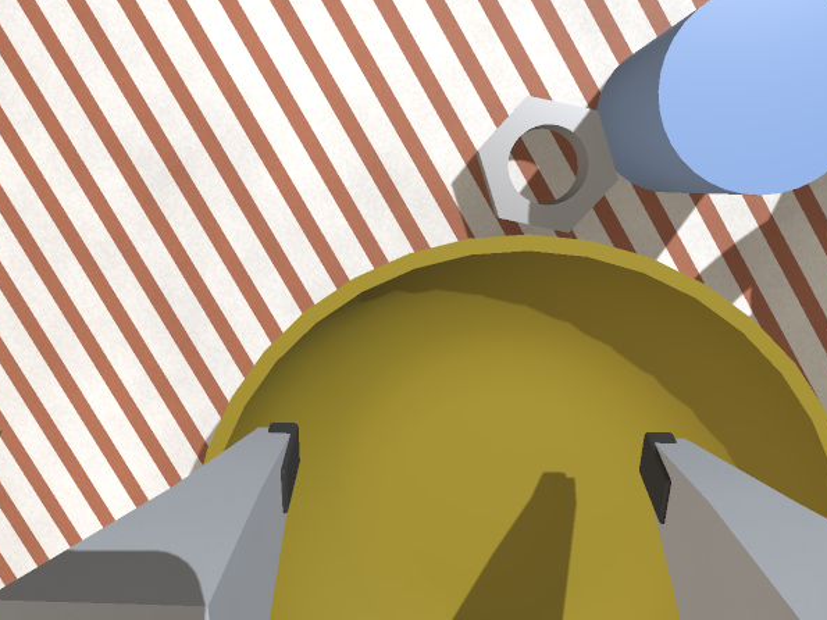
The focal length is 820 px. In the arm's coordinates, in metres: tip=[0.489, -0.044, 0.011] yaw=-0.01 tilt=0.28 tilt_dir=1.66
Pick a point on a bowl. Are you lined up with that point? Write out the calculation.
Bowl: pixel (514, 431)
Where the gripper would land: (464, 398)
Error right in the picture ≈ 0.011 m
Error up in the picture ≈ -0.007 m
Picture right, in the arm's axes = (cos(yaw), sin(yaw)) = (cos(-0.01), sin(-0.01)) = (1.000, -0.010)
Picture up, in the arm's axes = (-sin(yaw), cos(yaw)) = (0.010, 1.000)
Move = error right × picture right + error up × picture up = 0.011 × (1.000, -0.010) + (-0.007) × (0.010, 1.000) = (0.011, -0.007) m
New position = tip + move = (0.489, -0.044) + (0.011, -0.007) = (0.500, -0.051) m
Length of the move = √(0.011² + (-0.007)²) = 0.013 m
Lined up (within 0.02 m)? 0.013 < 0.02, so yes
